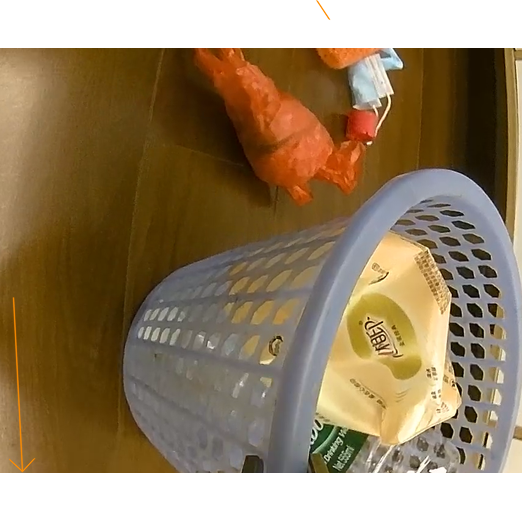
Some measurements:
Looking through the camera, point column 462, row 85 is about 80 centimetres away.
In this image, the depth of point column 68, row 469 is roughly 29 centimetres.
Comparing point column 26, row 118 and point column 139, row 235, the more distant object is point column 139, row 235.
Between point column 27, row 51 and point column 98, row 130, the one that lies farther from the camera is point column 98, row 130.
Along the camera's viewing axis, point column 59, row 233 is 29 centimetres out.
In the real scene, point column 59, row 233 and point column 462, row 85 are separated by 79 centimetres, point to point.
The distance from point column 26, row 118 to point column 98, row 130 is 5 centimetres.
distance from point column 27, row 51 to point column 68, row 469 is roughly 29 centimetres
